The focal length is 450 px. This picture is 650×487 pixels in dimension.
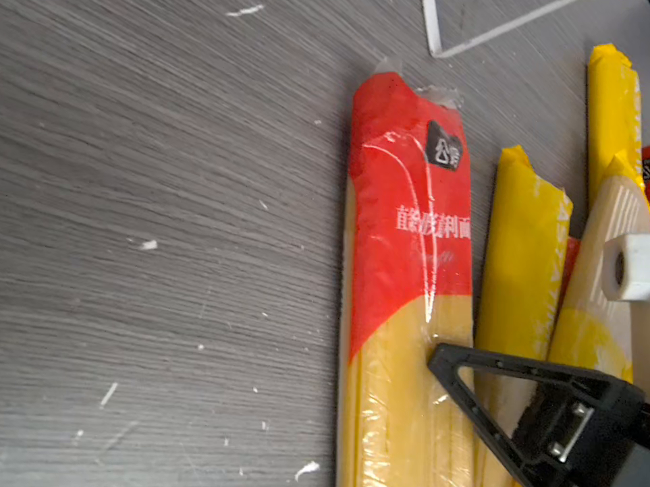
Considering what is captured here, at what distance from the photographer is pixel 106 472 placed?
0.157 meters

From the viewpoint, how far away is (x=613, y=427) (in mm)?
228

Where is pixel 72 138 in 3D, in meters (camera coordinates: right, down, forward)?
(-0.095, -0.037, 0.159)

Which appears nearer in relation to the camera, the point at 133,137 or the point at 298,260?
the point at 133,137

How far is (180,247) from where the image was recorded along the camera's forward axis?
18.7 cm

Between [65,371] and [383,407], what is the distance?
151mm

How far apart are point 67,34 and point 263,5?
0.099 m

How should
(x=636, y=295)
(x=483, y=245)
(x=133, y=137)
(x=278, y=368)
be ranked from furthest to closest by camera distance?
(x=483, y=245)
(x=636, y=295)
(x=278, y=368)
(x=133, y=137)

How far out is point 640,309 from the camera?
25.5 centimetres

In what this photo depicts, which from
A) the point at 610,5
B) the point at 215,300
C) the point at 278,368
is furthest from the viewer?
the point at 610,5

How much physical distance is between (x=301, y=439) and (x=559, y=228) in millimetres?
258

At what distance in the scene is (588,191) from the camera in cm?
49.2

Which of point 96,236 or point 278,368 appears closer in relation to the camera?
point 96,236

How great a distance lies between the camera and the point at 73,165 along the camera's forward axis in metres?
0.159

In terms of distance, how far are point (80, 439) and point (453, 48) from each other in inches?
12.65

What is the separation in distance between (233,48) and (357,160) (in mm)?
80

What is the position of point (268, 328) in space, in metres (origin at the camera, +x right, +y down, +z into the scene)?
(-0.028, 0.039, 0.216)

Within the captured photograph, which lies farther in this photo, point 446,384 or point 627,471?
point 446,384

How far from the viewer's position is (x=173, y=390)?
0.179 m

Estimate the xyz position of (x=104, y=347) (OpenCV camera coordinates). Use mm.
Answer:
(-85, 37, 161)

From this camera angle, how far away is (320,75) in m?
0.252

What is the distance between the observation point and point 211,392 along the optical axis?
0.192m

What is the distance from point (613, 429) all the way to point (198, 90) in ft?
0.777
